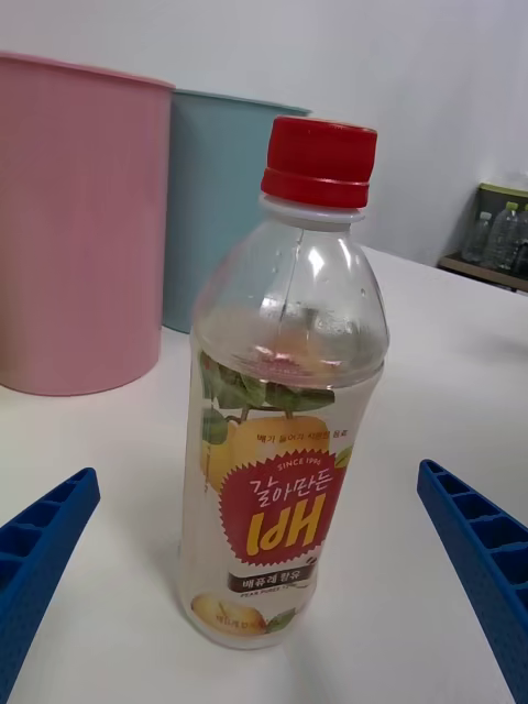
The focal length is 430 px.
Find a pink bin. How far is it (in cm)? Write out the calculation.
Pixel: (83, 179)
Opposite edges: (86, 67), (86, 393)
Span in the image = 393 - 67 = 326 px
Real span ≈ 21.9 cm
Distance from the camera = focal length * real span / span in the image = 430 * 21.9 / 326 = 28.9 cm
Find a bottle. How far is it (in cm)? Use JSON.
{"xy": [286, 353], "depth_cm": 12.1}
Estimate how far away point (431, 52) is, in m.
0.867
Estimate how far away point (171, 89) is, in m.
0.296
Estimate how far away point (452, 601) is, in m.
0.219
